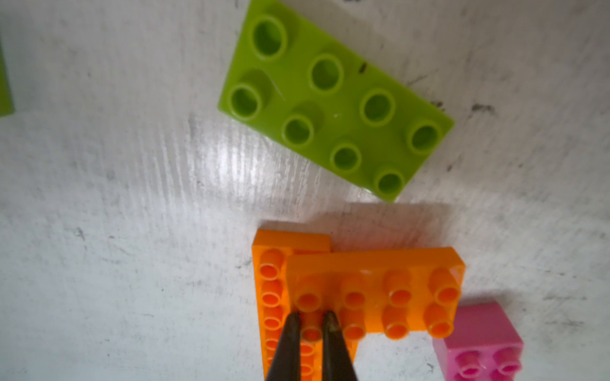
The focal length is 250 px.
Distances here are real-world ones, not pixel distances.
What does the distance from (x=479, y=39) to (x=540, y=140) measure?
43mm

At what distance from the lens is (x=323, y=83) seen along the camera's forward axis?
68mm

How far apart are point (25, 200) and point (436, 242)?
17.4cm

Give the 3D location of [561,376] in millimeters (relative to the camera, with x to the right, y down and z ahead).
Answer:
(166, 113, 157)

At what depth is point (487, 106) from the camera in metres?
0.08

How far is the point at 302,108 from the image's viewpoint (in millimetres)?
73

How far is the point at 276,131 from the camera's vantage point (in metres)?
0.08

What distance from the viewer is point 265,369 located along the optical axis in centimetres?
12.9

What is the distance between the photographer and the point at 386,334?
9.8 centimetres

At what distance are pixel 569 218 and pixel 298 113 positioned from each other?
0.395 ft

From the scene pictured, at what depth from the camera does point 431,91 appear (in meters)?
0.08

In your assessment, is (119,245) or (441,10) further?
(119,245)

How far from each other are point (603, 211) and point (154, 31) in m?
0.18

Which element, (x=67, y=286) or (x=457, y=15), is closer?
(x=457, y=15)

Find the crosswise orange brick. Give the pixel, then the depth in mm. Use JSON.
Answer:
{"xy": [376, 274], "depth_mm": 92}

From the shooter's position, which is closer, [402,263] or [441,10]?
[441,10]

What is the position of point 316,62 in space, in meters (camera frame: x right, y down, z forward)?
(0.003, -0.031, 0.064)

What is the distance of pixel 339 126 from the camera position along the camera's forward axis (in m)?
0.07
